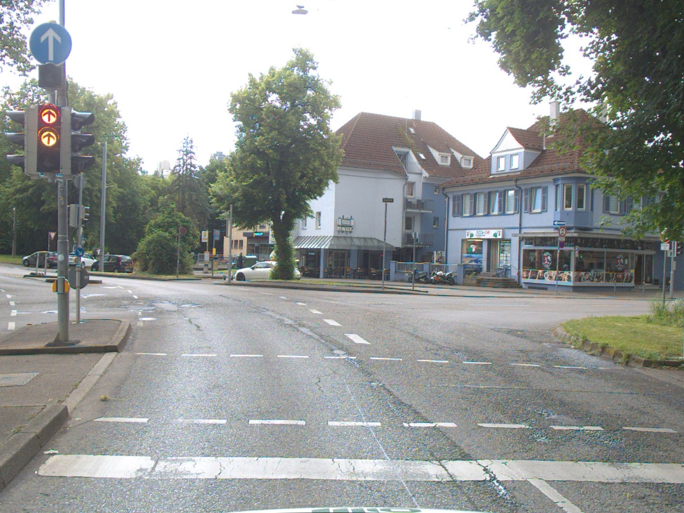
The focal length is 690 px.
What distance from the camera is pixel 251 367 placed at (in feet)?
30.2

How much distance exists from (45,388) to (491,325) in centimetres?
1185

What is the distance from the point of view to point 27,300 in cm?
2096

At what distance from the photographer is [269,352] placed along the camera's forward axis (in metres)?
10.6

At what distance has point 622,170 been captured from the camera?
1494cm

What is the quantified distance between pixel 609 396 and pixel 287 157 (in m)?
29.8

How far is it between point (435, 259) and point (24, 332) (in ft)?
142

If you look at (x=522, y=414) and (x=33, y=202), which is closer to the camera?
(x=522, y=414)

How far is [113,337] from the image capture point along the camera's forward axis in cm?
1113

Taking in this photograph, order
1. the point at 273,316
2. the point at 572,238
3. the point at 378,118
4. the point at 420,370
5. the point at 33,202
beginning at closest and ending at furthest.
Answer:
the point at 420,370 < the point at 273,316 < the point at 572,238 < the point at 378,118 < the point at 33,202

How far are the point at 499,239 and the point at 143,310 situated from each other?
119ft

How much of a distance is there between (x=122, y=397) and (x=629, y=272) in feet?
146

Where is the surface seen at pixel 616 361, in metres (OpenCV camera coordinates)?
(4.44, 1.62, 11.25)

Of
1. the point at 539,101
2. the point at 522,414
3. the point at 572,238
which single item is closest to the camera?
the point at 522,414

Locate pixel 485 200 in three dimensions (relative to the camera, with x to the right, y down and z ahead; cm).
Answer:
(1060, -395, 5112)

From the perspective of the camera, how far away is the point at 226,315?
17.0m

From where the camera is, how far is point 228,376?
8.46 m

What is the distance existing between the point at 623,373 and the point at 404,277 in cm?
4192

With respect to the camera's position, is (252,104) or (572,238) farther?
(572,238)

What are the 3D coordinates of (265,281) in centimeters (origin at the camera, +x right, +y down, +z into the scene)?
(-411, 127, 3718)

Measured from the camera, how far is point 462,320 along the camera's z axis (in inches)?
709

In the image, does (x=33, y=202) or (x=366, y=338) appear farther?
(x=33, y=202)

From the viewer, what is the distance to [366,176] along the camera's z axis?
5772cm
